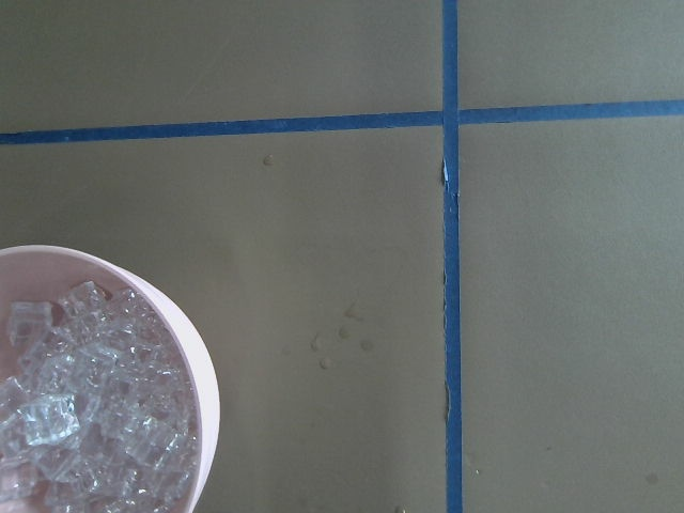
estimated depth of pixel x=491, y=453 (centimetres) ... 33
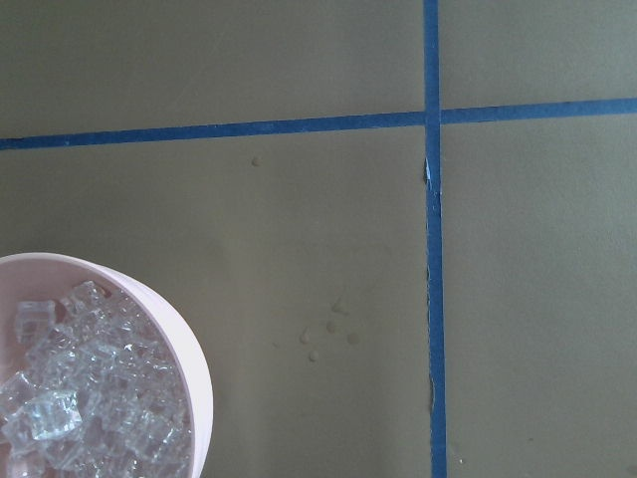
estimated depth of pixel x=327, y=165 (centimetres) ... 34
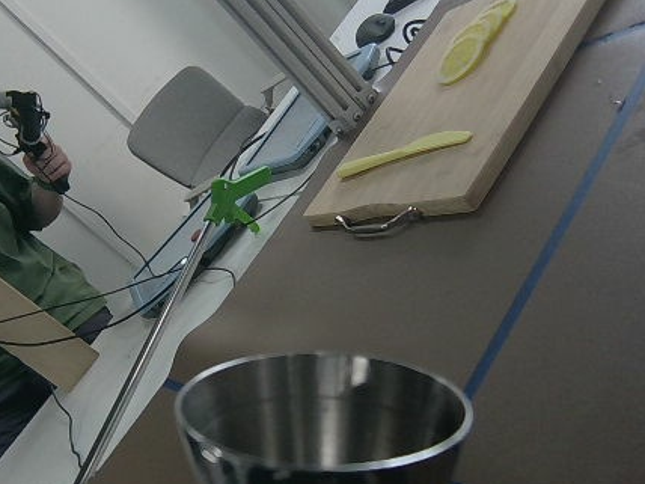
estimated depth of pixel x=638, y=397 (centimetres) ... 34
